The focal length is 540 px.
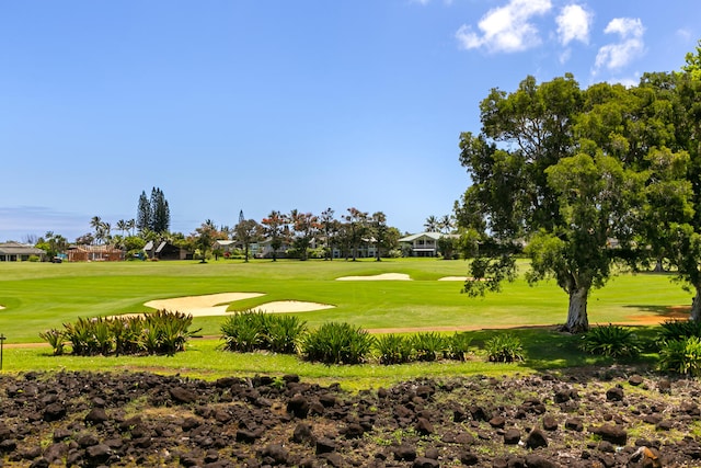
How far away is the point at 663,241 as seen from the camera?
1573 centimetres

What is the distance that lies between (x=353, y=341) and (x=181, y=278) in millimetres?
43506

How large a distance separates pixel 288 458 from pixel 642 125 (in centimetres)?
1505

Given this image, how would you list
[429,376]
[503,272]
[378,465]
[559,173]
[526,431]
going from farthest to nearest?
[503,272] > [559,173] > [429,376] > [526,431] > [378,465]

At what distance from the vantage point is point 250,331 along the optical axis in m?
17.1

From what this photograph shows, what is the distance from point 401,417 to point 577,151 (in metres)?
11.8

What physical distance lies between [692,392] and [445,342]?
617 centimetres

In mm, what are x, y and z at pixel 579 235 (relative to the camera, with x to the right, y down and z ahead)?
(6614, 32, 15648)

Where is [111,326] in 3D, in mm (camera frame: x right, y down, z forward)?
(-7364, 2831, 16703)

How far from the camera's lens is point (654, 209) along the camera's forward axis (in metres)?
15.6

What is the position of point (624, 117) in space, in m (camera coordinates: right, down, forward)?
(8.94, -3.78, 17.69)

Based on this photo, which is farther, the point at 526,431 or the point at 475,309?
the point at 475,309

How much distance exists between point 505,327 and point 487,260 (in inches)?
191

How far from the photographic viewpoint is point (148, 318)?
17.1 m

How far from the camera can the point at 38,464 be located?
778 centimetres

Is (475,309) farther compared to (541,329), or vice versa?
(475,309)

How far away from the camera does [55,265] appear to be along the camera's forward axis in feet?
252

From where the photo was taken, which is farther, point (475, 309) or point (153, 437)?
point (475, 309)

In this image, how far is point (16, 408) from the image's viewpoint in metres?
9.94

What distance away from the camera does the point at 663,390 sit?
1266cm

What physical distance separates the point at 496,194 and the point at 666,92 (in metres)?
6.37

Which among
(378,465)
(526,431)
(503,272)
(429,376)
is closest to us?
(378,465)

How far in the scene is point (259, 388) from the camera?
11281mm
